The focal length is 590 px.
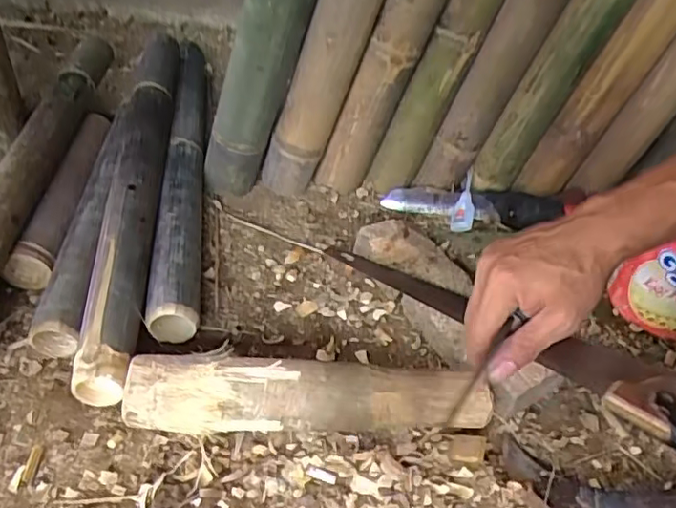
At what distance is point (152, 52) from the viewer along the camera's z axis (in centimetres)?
91.7

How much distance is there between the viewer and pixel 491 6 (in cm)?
78.0

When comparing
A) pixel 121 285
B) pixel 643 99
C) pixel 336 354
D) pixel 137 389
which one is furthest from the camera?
pixel 643 99

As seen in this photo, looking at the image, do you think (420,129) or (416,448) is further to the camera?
(420,129)

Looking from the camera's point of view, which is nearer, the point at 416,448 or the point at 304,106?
the point at 416,448

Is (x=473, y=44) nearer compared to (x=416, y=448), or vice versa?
(x=416, y=448)

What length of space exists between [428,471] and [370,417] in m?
0.076

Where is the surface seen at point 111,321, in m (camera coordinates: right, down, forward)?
(-0.229, 0.068, 0.599)

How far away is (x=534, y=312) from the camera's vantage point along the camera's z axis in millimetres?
399

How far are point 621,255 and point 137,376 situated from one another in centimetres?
42.8

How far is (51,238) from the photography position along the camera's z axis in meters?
0.736

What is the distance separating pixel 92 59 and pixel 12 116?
0.206 meters

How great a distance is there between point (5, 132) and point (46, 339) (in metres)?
0.369

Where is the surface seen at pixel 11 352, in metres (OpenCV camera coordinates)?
(-0.359, 0.109, 0.652)

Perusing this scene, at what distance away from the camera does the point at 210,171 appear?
84.6cm

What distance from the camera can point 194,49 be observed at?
3.353 feet

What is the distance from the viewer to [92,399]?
0.592m

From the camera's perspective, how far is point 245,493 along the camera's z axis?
1.857 ft

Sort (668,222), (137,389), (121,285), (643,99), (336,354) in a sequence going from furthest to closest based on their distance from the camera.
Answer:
(643,99) > (336,354) > (121,285) > (137,389) > (668,222)

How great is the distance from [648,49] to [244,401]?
69.2cm

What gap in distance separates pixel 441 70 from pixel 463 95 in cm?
5.2

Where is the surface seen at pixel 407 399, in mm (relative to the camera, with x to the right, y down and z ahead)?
(69, 145, 591)

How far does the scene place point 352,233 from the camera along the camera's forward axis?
2.792 feet
